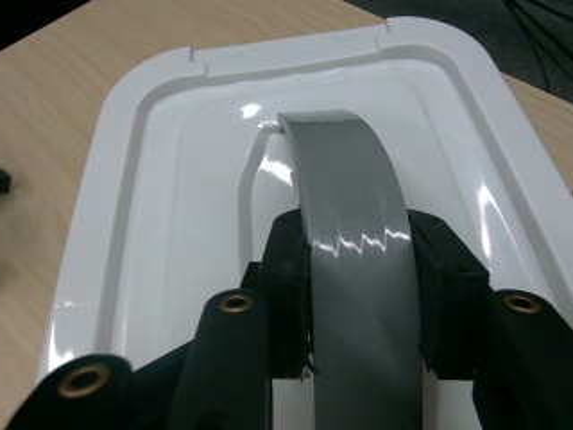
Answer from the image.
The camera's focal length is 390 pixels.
Question: Determine whether the surface at (550, 49) is positioned farther from the camera than the surface at (319, 217).
Answer: yes

Question: Guess how far the arched grey handle seen at (350, 180) is from the lens.
Answer: 9.8cm

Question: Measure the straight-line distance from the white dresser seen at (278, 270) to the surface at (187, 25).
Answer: not visible

